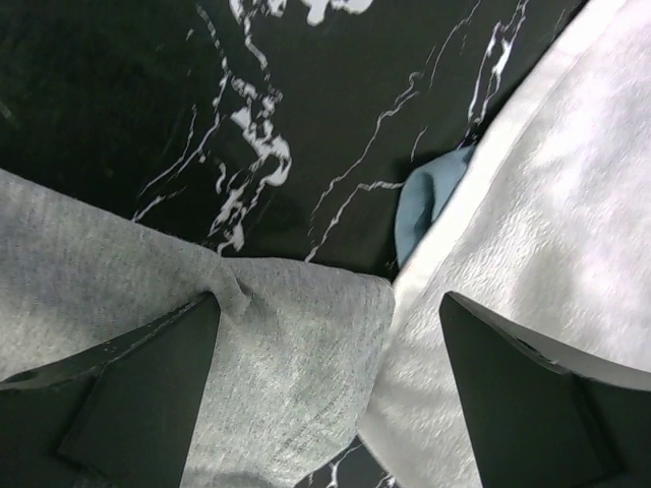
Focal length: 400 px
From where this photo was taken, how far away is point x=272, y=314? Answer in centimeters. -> 15cm
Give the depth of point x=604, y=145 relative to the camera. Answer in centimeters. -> 20cm
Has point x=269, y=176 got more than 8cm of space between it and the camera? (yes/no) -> yes
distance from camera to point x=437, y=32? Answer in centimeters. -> 17cm
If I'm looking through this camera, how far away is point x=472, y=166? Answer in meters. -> 0.20m
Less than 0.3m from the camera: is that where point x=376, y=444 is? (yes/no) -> yes
